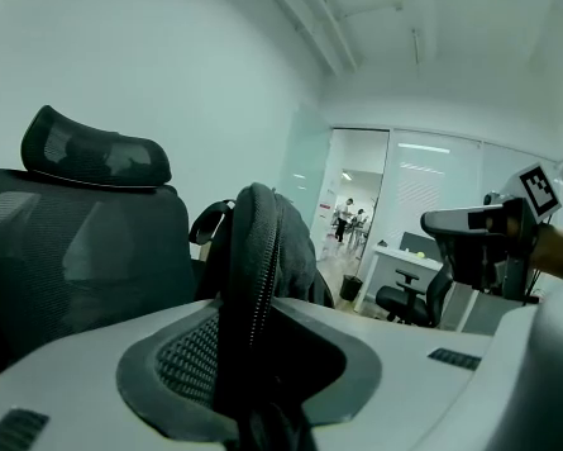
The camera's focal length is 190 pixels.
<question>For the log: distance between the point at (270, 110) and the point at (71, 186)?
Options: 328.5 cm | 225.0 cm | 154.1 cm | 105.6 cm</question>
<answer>225.0 cm</answer>
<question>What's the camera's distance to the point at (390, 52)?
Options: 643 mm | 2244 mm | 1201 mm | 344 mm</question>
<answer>2244 mm</answer>
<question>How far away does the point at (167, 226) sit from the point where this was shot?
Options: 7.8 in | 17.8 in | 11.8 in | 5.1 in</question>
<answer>17.8 in</answer>
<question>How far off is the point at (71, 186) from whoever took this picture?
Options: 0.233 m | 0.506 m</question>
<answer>0.233 m</answer>
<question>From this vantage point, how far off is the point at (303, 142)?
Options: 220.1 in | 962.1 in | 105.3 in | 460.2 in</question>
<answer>105.3 in</answer>
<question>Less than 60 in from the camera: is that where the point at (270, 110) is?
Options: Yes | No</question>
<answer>No</answer>
